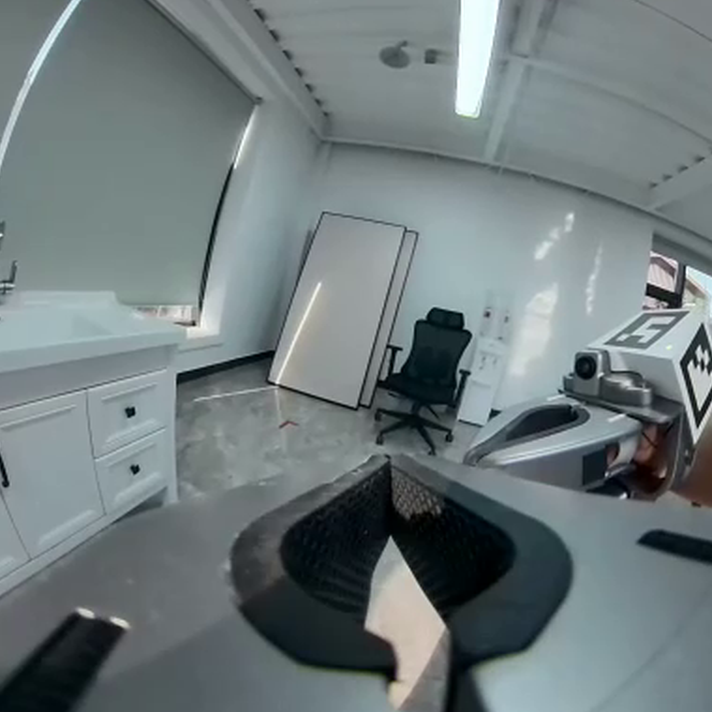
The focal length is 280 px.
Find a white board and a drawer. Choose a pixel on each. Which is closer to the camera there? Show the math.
White board: pixel (334, 319), depth ≈ 271.9 cm
Drawer: pixel (130, 409), depth ≈ 68.5 cm
Comparison: 68.5 < 271.9
Answer: drawer
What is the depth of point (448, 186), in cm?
305.3
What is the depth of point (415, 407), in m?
2.196
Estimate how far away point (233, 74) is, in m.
1.770
